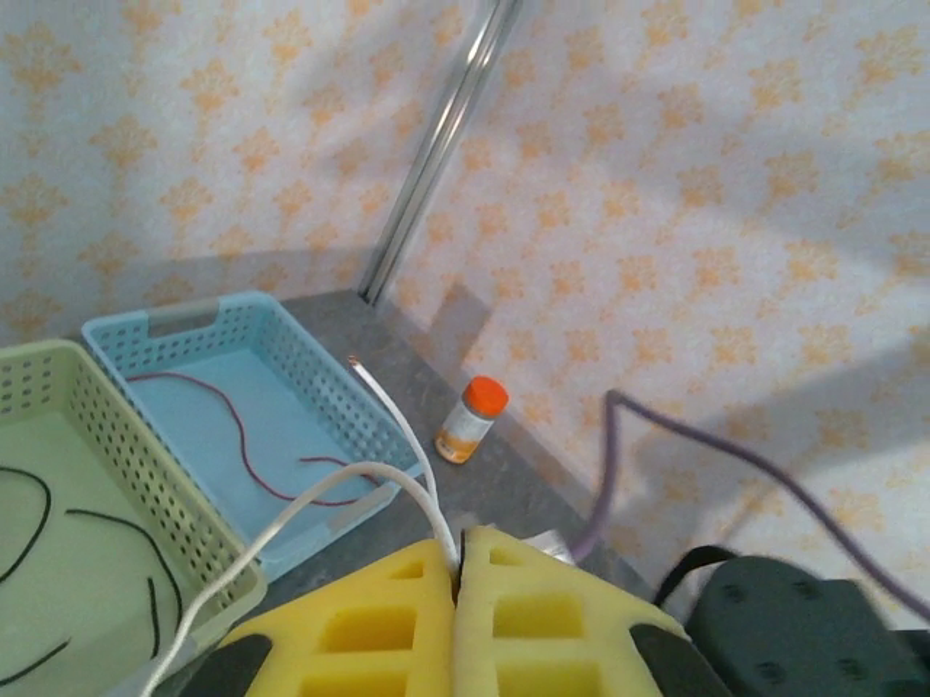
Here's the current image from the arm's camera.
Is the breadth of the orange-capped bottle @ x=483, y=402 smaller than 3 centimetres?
nope
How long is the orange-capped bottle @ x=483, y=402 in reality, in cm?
approximately 11.6 centimetres
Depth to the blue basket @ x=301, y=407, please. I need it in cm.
approximately 67.3 centimetres
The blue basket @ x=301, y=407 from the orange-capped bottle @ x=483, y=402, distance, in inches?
approximately 8.4 inches
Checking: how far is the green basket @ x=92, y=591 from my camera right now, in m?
approximately 0.430 metres
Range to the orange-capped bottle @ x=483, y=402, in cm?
approximately 67.3 centimetres
